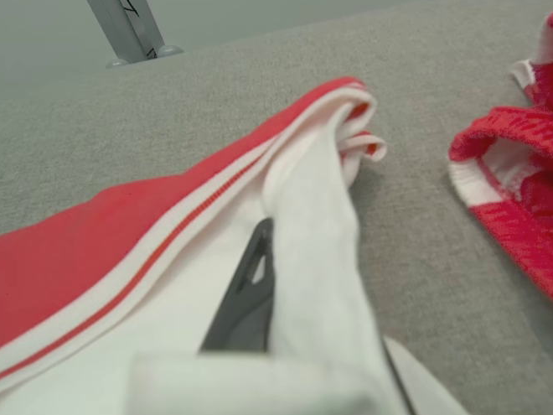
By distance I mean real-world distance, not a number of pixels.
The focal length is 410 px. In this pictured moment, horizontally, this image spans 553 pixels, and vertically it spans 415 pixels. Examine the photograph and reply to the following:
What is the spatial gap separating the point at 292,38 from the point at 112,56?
413mm

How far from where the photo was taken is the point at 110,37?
0.57 m

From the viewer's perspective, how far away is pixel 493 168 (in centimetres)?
14.4

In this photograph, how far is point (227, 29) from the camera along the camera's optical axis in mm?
570

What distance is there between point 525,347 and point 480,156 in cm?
6.8

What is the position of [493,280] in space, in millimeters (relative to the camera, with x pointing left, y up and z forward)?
(-67, -22, 123)

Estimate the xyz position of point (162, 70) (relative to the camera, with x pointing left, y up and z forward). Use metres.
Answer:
(0.074, 0.089, 0.270)

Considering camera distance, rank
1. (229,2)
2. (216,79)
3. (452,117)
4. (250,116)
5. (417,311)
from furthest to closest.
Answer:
(229,2)
(216,79)
(250,116)
(452,117)
(417,311)

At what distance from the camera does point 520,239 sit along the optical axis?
0.12 m

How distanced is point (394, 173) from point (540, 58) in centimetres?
7.1

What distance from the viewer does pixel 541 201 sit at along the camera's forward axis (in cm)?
13.0

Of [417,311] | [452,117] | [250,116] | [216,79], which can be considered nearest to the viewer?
[417,311]

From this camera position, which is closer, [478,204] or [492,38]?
[478,204]

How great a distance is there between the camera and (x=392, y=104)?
0.19 m

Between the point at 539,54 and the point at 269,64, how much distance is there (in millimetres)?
141

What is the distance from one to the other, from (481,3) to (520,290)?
213mm

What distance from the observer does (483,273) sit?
0.409 ft

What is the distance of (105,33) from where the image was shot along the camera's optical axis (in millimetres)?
564

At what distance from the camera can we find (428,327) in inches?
4.64

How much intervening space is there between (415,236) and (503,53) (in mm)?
132

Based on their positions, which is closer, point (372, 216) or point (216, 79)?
point (372, 216)

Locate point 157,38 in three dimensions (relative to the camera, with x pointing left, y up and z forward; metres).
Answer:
(0.165, 0.234, 0.576)

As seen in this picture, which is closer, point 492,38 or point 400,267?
point 400,267
